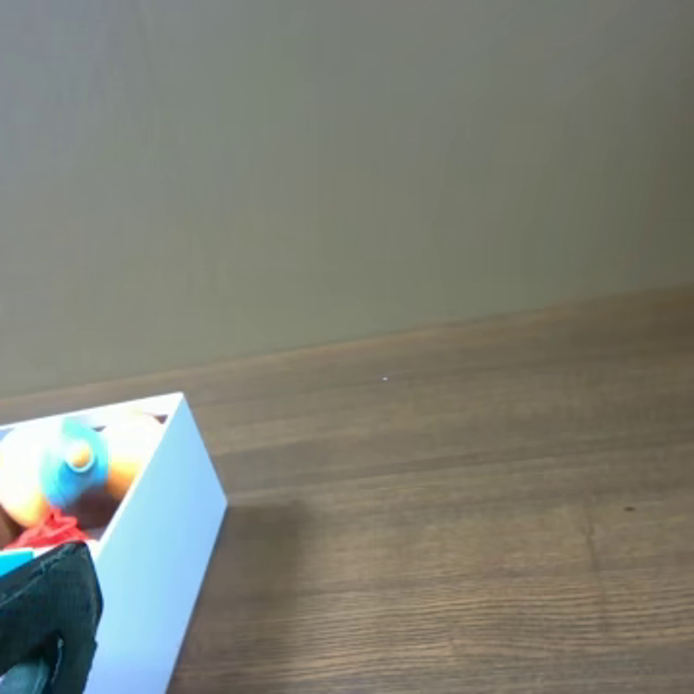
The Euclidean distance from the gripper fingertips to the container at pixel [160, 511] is 274 mm.
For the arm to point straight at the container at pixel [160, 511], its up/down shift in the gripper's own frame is 145 mm down.
